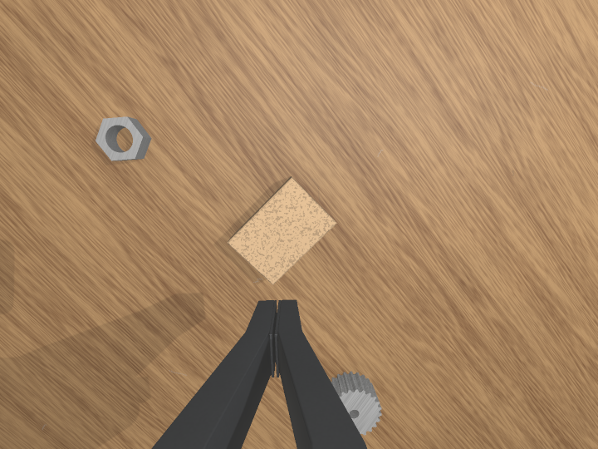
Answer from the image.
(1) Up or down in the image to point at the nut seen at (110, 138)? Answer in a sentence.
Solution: To be aimed dead at the nut seen at (110, 138), I should move in my camera view up.
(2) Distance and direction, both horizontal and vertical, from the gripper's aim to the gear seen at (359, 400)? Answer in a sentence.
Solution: To aim the arm at the gear seen at (359, 400), jog it 0.054m right and 0.106m down.
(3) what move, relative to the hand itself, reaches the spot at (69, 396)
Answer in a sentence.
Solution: The move that takes the tool tip to the spot at (69, 396), in its own frame, is 0.169m left, 0.112m down and 0.083m forward.
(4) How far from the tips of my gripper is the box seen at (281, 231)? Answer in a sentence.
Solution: The box seen at (281, 231) lies roughly 0.076m from the fingertips.
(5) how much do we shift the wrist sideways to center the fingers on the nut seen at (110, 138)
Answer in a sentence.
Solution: Taken left-right from the claw, the nut seen at (110, 138) is located 0.111m left.
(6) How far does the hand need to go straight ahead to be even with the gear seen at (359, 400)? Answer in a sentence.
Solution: The along-axis distance from the fingertips to the gear seen at (359, 400) works out to 0.071m.
